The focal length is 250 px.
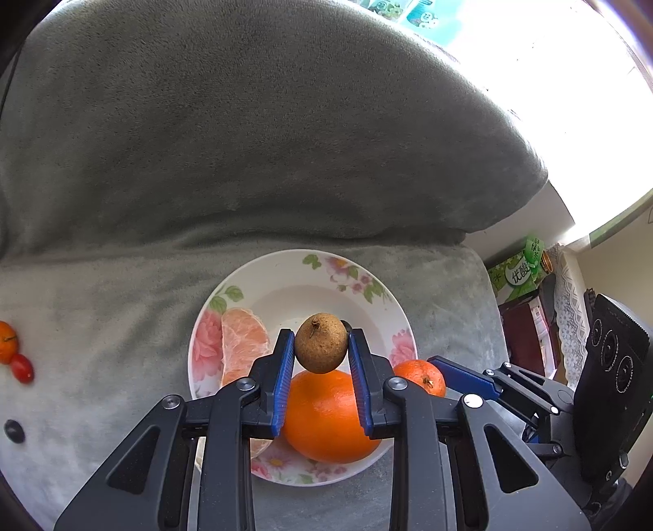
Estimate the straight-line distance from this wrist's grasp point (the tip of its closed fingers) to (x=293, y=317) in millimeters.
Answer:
69

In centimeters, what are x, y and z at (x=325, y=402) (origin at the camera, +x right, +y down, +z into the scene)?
(0.2, 7.4, 12.8)

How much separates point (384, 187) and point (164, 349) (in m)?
0.220

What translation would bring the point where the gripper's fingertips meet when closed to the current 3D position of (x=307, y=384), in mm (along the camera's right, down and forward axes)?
(-9, 32, 8)

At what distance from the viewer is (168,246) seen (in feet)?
0.623

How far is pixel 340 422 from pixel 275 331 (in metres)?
0.087

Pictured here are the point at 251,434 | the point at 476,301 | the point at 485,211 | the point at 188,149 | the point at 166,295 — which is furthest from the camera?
the point at 476,301

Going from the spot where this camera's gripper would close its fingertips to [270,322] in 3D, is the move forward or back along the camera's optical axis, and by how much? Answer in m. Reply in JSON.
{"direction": "forward", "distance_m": 0.054}

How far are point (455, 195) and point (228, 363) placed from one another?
264 millimetres

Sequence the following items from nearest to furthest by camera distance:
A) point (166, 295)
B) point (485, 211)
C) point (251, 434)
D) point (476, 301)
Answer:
point (251, 434)
point (166, 295)
point (485, 211)
point (476, 301)

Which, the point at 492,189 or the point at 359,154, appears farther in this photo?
the point at 492,189

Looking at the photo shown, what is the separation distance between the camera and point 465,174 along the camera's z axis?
0.205 metres

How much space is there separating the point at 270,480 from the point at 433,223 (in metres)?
0.303

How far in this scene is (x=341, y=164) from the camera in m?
0.173

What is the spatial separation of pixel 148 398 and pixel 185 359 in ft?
0.143

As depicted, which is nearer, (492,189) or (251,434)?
(251,434)

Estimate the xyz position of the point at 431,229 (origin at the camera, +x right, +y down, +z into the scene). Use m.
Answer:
(0.138, -0.053, 0.293)

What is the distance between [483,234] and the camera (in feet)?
1.531

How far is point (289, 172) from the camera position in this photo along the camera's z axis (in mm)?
170

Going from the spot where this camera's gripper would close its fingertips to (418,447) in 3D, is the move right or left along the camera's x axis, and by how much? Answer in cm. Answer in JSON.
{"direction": "right", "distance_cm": 2.5}

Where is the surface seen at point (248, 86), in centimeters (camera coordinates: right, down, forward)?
(-3.8, -9.6, 10.0)

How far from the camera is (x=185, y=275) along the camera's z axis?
0.174m

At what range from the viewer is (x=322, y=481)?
129mm

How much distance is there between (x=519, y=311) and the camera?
579mm

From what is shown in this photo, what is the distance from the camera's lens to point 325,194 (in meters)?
0.199

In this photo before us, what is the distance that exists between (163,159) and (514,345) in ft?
2.896

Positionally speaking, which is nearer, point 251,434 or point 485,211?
point 251,434
